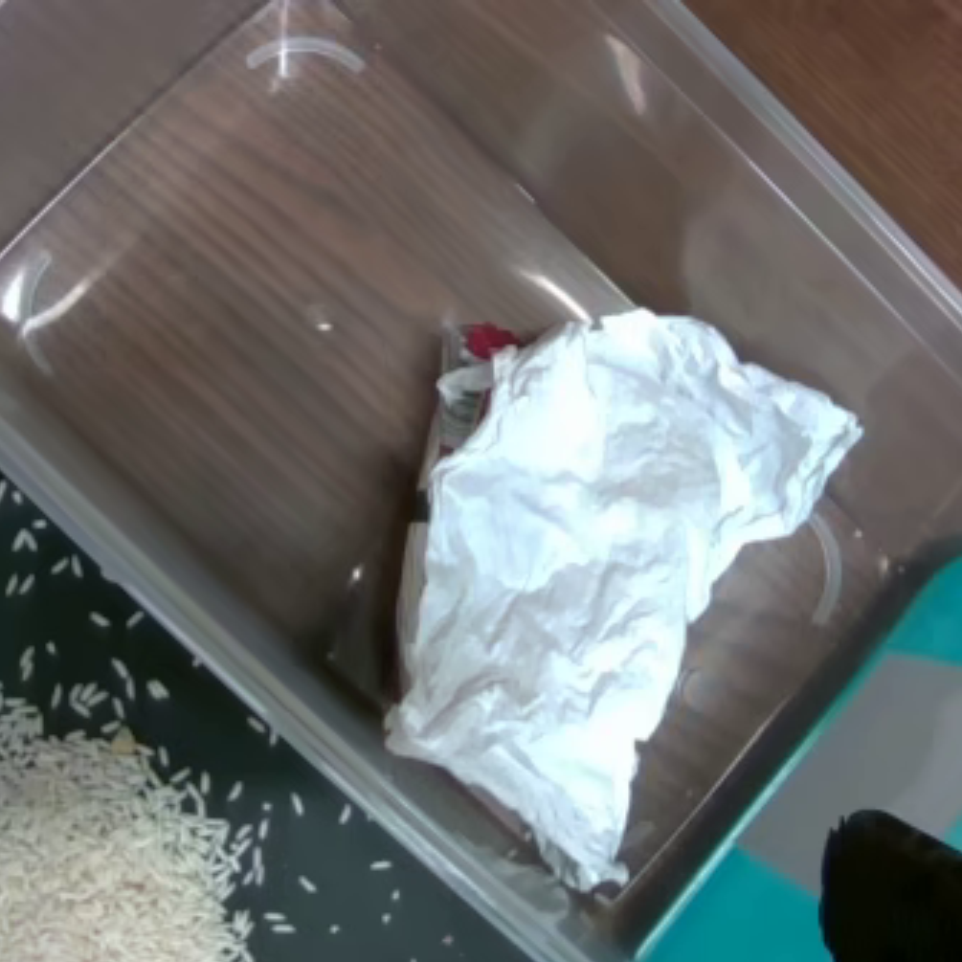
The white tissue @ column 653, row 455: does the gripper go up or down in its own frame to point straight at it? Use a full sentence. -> To aim directly at the white tissue @ column 653, row 455, the end effector must shift, in its own frame, down.
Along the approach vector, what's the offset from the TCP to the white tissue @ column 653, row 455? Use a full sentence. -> Only counting the approach direction, the white tissue is forward of the fingertip plane by 18.6 cm.
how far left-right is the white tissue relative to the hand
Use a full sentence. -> The arm's lateral step to align the jaws with the white tissue is 8.0 cm right.
